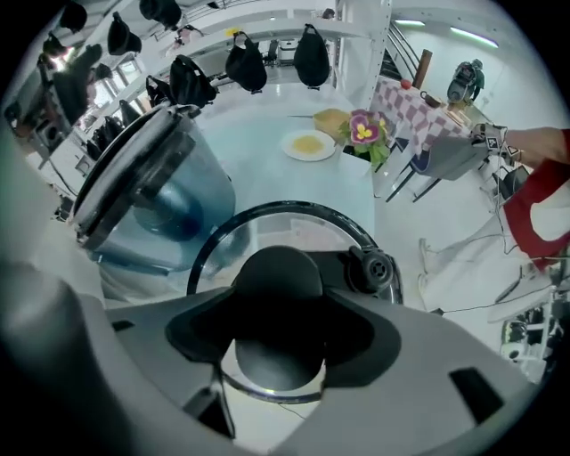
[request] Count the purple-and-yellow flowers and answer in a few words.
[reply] One flower.
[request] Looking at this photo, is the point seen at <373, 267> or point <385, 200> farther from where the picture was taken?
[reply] point <385, 200>
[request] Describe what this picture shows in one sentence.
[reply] A fisheye view past a dark gripper shows a round clear item with a black rim, a see-through bluish container, a plate and a flower on a pale table, with dark bags hanging behind and a person in the background.
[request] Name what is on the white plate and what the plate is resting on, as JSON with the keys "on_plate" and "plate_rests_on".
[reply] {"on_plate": "something yellow", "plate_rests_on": "pale blue table"}
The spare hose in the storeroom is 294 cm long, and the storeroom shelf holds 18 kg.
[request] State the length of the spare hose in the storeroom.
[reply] The spare hose is 294 cm long.
